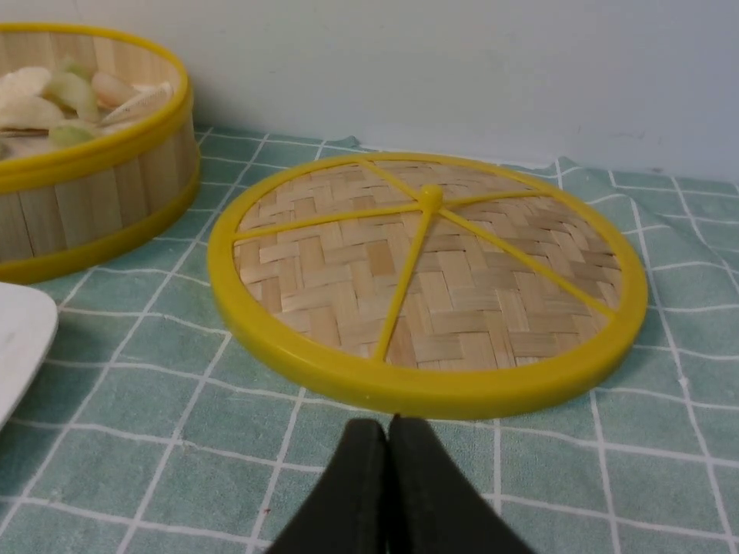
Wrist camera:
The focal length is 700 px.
Point (647, 172) has a depth from the camera of 546 mm.
Looking through the camera, the basket located at (27, 208) is about 357 mm away.
Between point (425, 167) and the basket located at (27, 208), the distance is 242 mm.
The Euclidean distance from point (544, 105) to point (647, 172) measures 99 mm.
For point (571, 325) versus point (664, 49), closer to the camera is point (571, 325).
Comparing point (544, 105) with point (309, 483), the nearer to the camera is point (309, 483).
